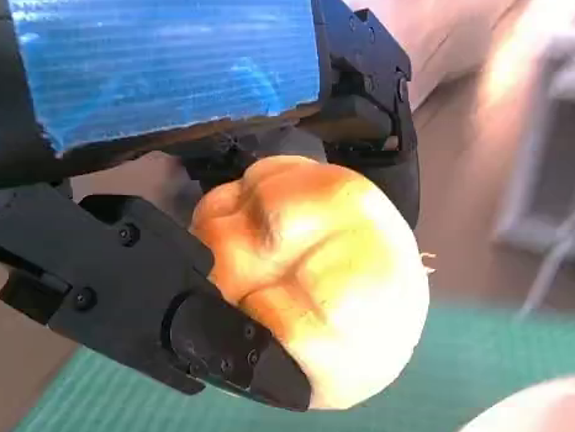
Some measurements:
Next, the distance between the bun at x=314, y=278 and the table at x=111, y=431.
22.6cm
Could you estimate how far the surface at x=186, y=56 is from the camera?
Close to 6.7cm.
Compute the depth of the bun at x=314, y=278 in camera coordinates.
That's 10.6cm.
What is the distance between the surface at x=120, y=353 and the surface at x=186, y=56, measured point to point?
Around 5.0cm, point to point.
